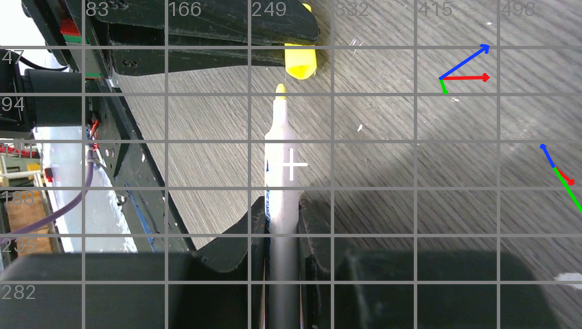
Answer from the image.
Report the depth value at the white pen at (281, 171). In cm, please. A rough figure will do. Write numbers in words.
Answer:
Eleven centimetres.
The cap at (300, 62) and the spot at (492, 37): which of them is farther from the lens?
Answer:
The cap at (300, 62).
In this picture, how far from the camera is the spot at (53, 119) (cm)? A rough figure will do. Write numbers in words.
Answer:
Thirty-two centimetres.
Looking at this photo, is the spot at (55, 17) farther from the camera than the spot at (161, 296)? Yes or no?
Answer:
Yes.
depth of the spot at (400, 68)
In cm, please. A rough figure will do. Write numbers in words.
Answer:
Eleven centimetres.
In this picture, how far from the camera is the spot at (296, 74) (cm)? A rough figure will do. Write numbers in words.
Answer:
Thirteen centimetres.
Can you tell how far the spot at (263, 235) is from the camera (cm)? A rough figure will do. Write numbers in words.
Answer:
Ten centimetres.
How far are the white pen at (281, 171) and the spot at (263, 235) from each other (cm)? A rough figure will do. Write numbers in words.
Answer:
Two centimetres.
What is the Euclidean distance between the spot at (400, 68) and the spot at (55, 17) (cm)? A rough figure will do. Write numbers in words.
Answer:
Twelve centimetres.
